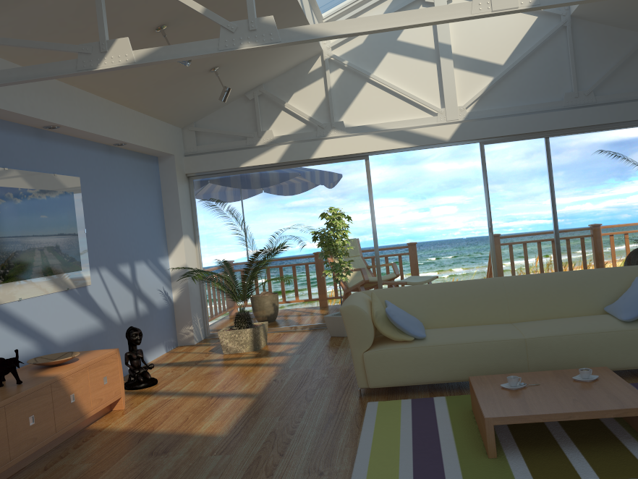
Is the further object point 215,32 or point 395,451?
point 215,32

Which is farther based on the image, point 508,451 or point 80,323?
point 80,323

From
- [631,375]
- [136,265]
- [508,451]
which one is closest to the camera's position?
[508,451]

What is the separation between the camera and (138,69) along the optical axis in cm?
551

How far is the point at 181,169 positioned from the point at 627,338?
520 centimetres

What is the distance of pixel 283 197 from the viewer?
25.1 ft

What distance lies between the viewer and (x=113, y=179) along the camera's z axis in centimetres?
623

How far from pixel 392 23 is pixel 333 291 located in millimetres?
4534

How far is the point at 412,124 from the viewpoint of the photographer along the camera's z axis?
735 centimetres

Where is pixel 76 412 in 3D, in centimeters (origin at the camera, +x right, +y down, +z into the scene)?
(-156, 112, 417)

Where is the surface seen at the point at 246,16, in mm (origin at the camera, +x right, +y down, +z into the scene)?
(-630, -1936, 5540)

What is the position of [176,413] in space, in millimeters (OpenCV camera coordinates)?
(-1008, 1228, 4563)

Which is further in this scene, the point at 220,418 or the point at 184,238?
the point at 184,238

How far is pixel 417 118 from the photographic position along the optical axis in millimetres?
7396

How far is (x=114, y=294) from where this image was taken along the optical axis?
19.8 ft

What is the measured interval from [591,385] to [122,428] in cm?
295

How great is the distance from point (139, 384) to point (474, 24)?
526 centimetres

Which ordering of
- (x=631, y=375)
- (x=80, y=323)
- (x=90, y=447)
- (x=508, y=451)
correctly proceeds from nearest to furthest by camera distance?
1. (x=508, y=451)
2. (x=90, y=447)
3. (x=631, y=375)
4. (x=80, y=323)

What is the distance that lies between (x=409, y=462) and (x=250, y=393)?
1988 millimetres

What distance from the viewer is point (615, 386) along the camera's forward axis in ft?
11.0

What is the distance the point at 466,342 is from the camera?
14.1 feet

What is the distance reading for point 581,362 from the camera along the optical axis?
13.7ft

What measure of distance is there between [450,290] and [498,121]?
2939mm
